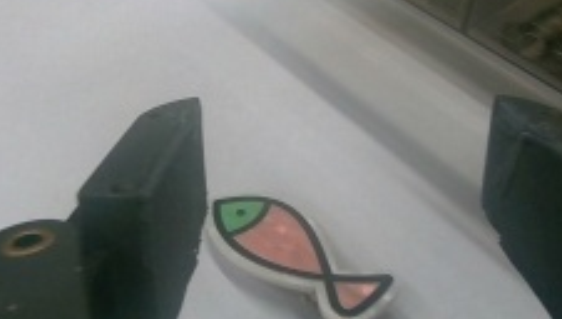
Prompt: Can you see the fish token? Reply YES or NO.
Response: YES

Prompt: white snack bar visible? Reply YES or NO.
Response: NO

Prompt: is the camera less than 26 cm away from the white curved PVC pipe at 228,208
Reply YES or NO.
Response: I can't spot any white curved PVC pipe.

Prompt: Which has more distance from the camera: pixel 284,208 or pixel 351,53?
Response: pixel 351,53

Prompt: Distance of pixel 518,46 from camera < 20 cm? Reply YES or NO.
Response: YES

